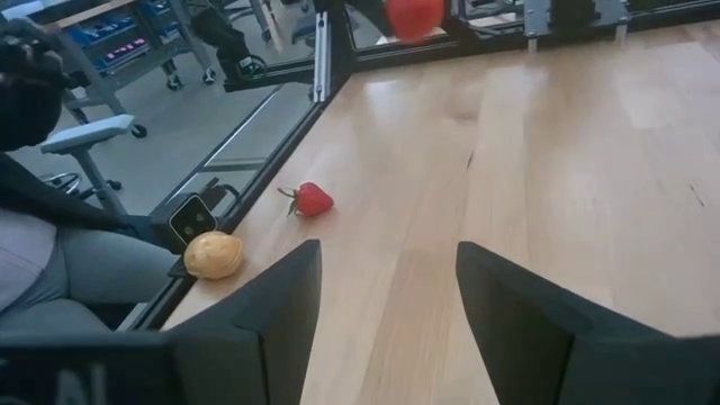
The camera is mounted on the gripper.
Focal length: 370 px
will need to grip the tan toy potato, how wide is it -> 5.3 cm
